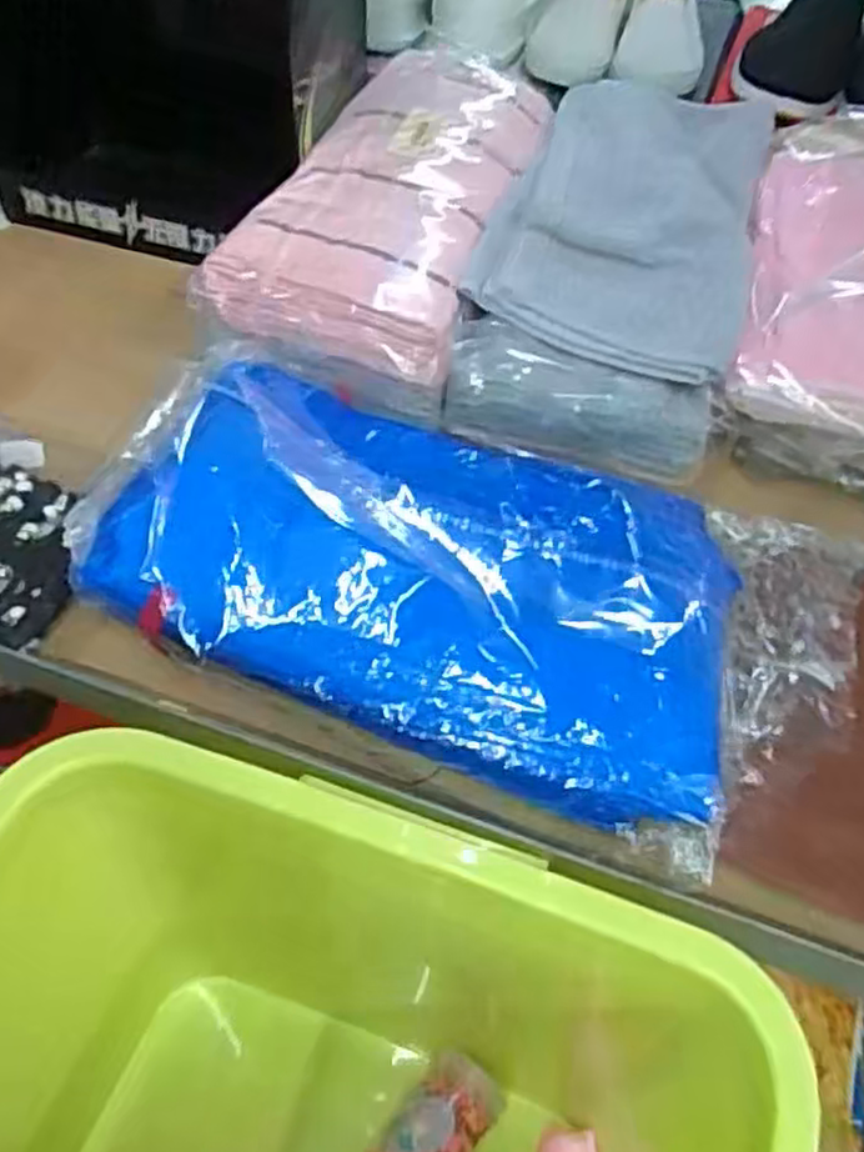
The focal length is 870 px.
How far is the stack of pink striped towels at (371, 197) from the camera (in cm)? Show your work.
Edges: (432, 48), (305, 352)
True span: about 24.6 cm
Span in the image = sqrt((432 - 305)^2 + (352 - 48)^2) = 329 px
Distance = focal length * true span / span in the image = 870 * 24.6 / 329 = 65.1 cm
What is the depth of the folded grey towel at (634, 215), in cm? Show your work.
Edges: (638, 83), (592, 362)
True span: about 20.9 cm
Span in the image = sqrt((638 - 592)^2 + (362 - 83)^2) = 283 px
Distance = focal length * true span / span in the image = 870 * 20.9 / 283 = 64.3 cm
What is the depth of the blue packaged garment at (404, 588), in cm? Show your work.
Edges: (72, 525), (720, 769)
True span: about 39.3 cm
Span in the image = sqrt((720 - 72)^2 + (769 - 525)^2) = 692 px
Distance = focal length * true span / span in the image = 870 * 39.3 / 692 = 49.4 cm
